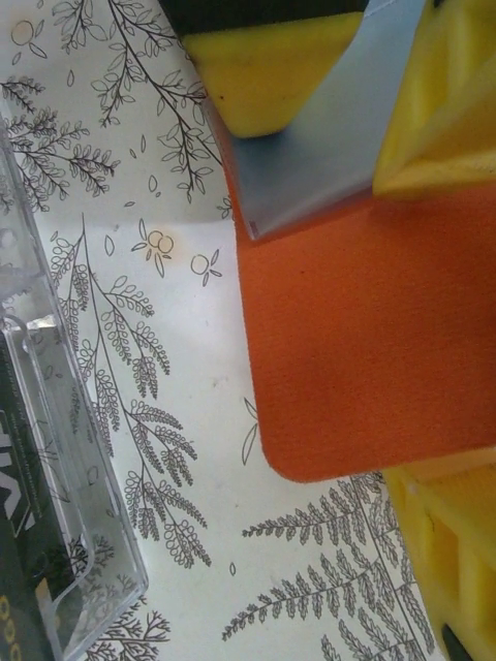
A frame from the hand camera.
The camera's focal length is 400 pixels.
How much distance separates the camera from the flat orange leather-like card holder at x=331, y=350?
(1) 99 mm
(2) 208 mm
(1) 99 mm
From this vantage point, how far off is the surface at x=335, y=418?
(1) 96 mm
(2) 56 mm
(1) 96 mm
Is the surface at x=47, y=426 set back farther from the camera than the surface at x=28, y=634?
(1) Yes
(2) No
(1) Yes
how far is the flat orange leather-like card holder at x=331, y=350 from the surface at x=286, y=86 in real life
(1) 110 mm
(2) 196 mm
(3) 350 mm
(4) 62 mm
(4) 62 mm
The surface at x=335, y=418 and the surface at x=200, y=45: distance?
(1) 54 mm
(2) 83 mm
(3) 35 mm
(2) 83 mm
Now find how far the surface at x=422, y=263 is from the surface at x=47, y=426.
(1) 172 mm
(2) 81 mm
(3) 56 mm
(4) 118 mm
(4) 118 mm
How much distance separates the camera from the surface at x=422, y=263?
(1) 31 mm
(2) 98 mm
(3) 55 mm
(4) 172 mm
(2) 98 mm
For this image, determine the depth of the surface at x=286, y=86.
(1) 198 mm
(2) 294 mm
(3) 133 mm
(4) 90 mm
(4) 90 mm
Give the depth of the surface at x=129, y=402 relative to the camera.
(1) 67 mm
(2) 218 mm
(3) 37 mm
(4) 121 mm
(4) 121 mm
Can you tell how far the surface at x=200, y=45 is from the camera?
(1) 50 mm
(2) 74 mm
(2) 74 mm
